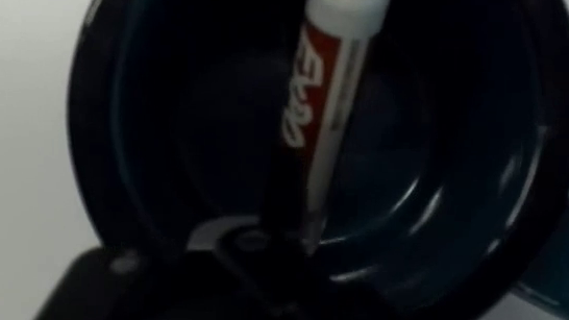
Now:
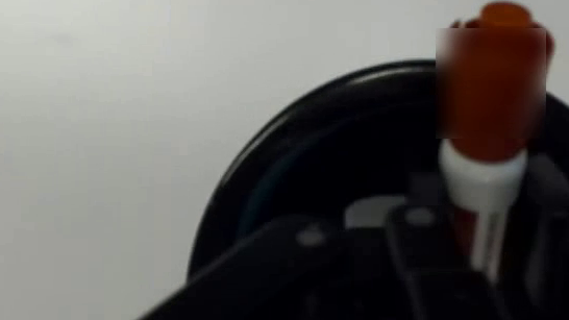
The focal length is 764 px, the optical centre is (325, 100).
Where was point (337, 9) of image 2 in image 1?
out of view
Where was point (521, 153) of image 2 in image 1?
on the gripper
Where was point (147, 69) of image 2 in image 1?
out of view
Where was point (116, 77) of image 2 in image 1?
out of view
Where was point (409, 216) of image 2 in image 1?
on the gripper
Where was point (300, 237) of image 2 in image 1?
on the gripper
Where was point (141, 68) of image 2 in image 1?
out of view
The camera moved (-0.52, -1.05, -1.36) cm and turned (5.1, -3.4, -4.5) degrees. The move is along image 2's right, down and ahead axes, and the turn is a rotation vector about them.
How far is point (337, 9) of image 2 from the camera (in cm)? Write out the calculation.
Match in image 1: out of view, so can't triangulate
Estimated depth ≈ 26.4 cm
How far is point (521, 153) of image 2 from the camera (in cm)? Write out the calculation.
Match in image 1: it moves with the camera, so can't triangulate
Estimated depth ≈ 15.0 cm
